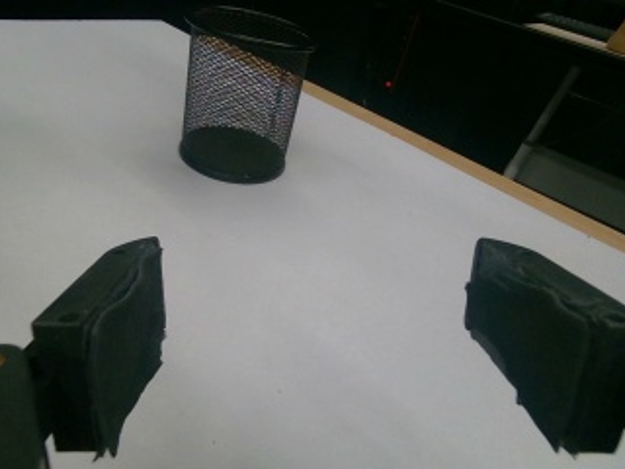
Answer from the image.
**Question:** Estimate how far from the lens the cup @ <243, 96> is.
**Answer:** Approximately 0.267 m.

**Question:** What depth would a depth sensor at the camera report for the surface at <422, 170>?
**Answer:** Looks like 0.406 m.

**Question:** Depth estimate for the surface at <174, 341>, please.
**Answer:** I'd estimate 0.183 m.

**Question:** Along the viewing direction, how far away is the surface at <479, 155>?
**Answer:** I'd estimate 1.668 m.

